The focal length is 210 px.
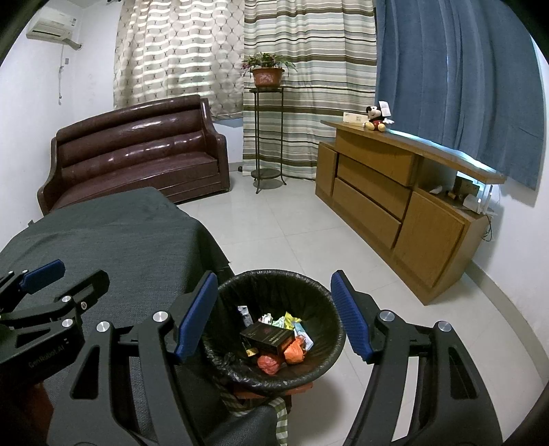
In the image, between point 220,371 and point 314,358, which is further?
point 314,358

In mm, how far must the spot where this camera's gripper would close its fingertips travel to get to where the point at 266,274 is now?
266

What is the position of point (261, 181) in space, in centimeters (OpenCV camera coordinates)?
(-11.6, -37.4, 186.9)

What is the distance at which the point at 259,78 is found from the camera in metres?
1.35

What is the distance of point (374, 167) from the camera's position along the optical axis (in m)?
0.94

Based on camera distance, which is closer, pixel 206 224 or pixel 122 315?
pixel 122 315

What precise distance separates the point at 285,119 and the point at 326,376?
1916 millimetres

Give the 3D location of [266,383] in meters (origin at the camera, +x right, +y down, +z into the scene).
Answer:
(-0.011, 0.199, 0.209)

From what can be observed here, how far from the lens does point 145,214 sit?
41.9cm

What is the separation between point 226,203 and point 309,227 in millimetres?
693

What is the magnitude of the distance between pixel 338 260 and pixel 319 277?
0.16 metres

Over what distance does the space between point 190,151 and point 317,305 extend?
188.4cm

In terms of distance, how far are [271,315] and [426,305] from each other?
820 mm

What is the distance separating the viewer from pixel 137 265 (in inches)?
9.94

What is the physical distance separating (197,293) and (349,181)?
4.220 feet

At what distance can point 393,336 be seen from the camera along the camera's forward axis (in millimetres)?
60

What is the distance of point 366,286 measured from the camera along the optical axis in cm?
91.0

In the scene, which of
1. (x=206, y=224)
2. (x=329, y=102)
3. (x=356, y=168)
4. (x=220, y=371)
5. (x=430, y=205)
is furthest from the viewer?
(x=329, y=102)

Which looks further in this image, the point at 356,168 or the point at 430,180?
the point at 356,168

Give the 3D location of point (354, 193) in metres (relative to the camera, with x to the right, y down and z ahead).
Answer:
(0.476, -0.178, 1.206)

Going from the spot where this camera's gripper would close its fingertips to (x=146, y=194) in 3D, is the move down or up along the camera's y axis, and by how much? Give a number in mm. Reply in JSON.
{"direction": "up", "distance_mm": 116}

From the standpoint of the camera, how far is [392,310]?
773 mm

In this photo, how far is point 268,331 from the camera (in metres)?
0.34

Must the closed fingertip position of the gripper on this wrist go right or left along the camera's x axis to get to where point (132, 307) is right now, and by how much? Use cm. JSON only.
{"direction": "left", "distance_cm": 16.4}

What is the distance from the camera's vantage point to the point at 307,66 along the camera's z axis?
1466 mm

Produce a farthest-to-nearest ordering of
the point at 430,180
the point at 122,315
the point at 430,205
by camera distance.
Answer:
the point at 430,180
the point at 430,205
the point at 122,315

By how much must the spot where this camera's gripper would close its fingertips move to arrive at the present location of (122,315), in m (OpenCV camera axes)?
(-0.173, 0.068, 0.047)
